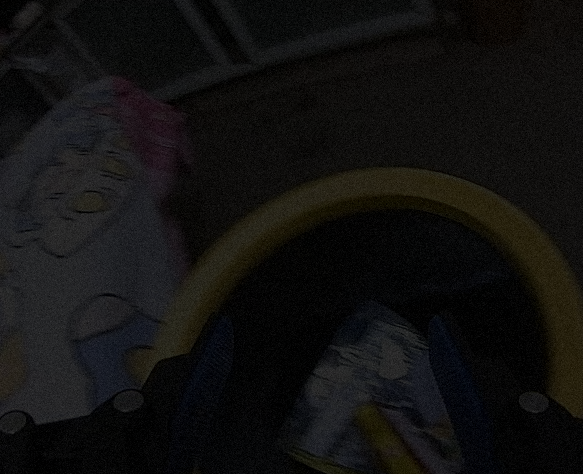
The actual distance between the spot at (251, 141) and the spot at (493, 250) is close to 113.8 cm.
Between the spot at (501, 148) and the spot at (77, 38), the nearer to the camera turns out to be the spot at (501, 148).
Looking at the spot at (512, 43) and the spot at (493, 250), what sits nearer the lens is the spot at (493, 250).
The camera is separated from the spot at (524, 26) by 99.1 cm.
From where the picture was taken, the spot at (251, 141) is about 129.0 cm away.
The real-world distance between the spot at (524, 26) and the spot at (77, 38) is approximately 161.9 cm.
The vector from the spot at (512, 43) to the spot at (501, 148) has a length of 44.6 cm.
